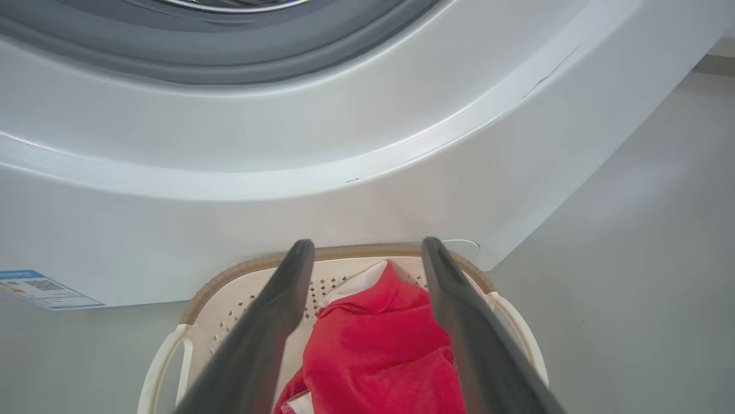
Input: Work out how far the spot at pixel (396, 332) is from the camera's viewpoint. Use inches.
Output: Around 9.5 in
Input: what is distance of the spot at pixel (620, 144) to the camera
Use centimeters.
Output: Around 20.1 cm
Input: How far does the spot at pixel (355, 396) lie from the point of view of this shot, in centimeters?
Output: Around 20.5 cm
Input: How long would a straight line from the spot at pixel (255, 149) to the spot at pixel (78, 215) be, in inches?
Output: Around 5.4 in
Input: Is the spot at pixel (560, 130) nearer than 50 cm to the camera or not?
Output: Yes
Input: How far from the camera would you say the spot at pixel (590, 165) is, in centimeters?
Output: Around 21.8 cm
